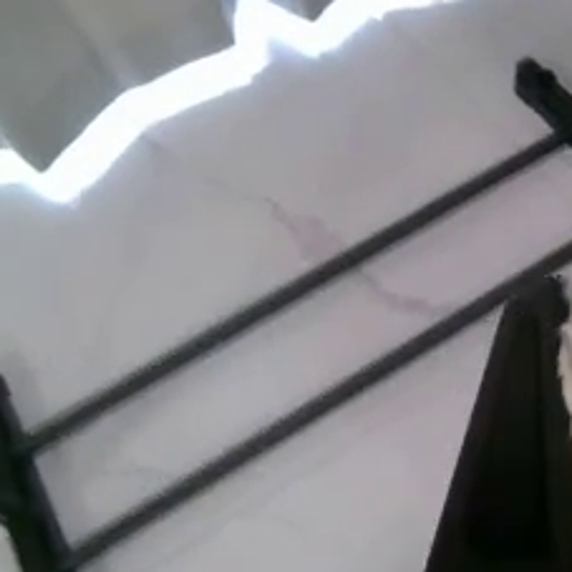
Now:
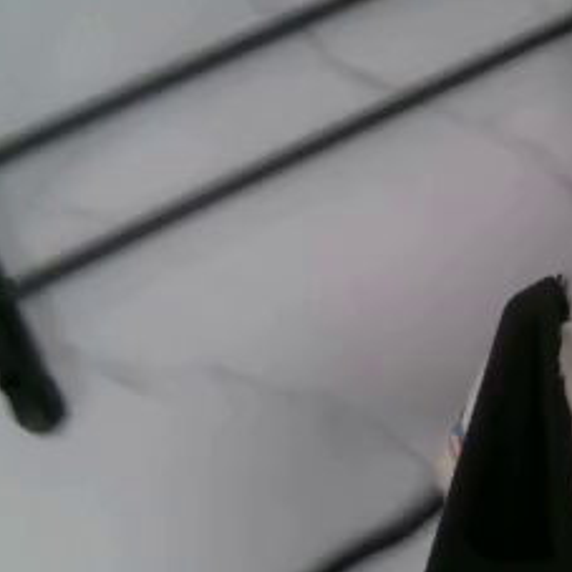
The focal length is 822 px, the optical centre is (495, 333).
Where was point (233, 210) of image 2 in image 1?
[291, 451]
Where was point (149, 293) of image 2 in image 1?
[208, 547]
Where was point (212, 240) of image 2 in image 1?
[271, 484]
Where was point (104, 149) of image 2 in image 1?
[166, 406]
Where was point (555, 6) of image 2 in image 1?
out of view
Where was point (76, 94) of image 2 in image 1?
[141, 356]
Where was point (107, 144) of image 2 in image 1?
[168, 400]
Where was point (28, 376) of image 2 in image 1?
out of view
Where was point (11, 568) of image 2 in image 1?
out of view
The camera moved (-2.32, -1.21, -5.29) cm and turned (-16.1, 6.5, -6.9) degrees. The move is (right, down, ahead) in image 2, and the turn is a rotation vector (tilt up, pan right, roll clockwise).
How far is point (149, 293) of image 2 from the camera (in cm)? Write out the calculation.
Match in image 1: (208, 547)
Lens distortion: small
Corrected for the turn = (208, 547) rotated by (16.1, -6.5, 6.9) degrees = (97, 274)
Shift in x = 97 - 149 = -52 px
Pixels from centre = 97 - 495 = -398 px
Depth = (focal length * move right - pixels from centre * move ahead) / shift = (822 * (-2.32) - (-398) * (-5.29)) / (-52) = (-1907.04 - 2105.42) / (-52) = -4012.46 / (-52) = 77.2 cm
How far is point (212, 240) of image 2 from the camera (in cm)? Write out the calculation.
Match in image 1: (271, 484)
Lens distortion: small
Corrected for the turn = (271, 484) rotated by (16.1, -6.5, 6.9) degrees = (166, 218)
Shift in x = 166 - 212 = -46 px
Pixels from centre = 166 - 495 = -329 px
Depth = (focal length * move right - pixels from centre * move ahead) / shift = (822 * (-2.32) - (-329) * (-5.29)) / (-46) = (-1907.04 - 1740.41) / (-46) = -3647.45 / (-46) = 79.3 cm
